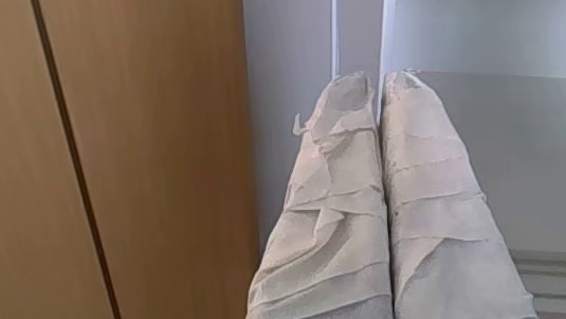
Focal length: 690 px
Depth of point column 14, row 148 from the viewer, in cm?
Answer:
66.6cm
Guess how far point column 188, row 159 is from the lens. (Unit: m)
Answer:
0.656m
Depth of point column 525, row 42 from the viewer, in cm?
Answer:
132.3cm
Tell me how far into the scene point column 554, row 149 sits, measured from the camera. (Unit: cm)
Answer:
120.3cm
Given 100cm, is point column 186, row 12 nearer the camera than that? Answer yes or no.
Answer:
yes
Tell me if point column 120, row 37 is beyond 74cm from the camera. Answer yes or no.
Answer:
no
